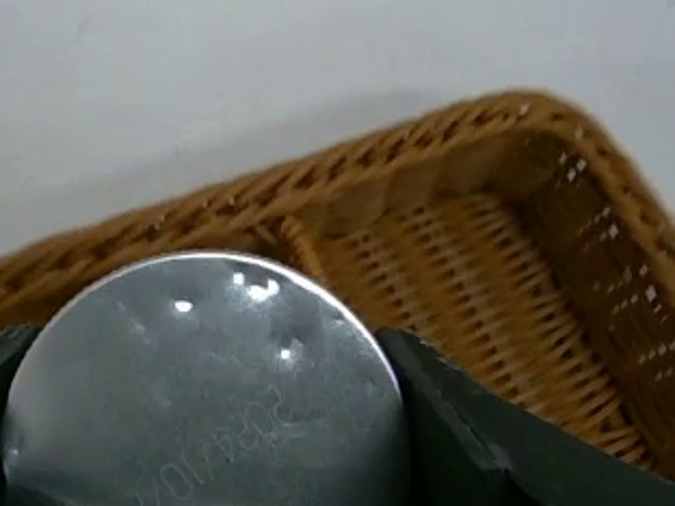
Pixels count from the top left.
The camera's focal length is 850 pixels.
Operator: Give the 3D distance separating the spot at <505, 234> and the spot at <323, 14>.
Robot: 125mm
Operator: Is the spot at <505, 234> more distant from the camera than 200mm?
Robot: yes
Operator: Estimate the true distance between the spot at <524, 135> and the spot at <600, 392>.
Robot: 103mm
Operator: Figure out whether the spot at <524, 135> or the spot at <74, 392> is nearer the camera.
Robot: the spot at <74, 392>
